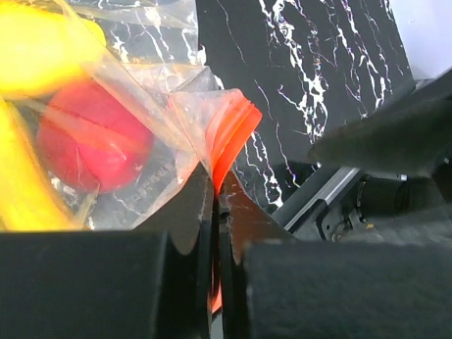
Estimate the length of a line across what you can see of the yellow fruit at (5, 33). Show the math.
Real size ≈ 6.1 cm
Edge pixels: (2, 94), (8, 1)
Apparent size = √((8 − 2)² + (94 − 1)²) = 93 px
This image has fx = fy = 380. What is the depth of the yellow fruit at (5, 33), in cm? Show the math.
Depth = focal length × real size ÷ apparent size = 380 × 6.1 ÷ 93 = 24.9 cm
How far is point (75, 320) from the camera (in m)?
0.03
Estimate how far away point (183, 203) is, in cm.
9.9
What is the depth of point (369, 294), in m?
0.03
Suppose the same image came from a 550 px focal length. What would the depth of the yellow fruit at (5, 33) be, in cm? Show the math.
Depth = focal length × real size ÷ apparent size = 550 × 6.1 ÷ 93 = 36.1 cm
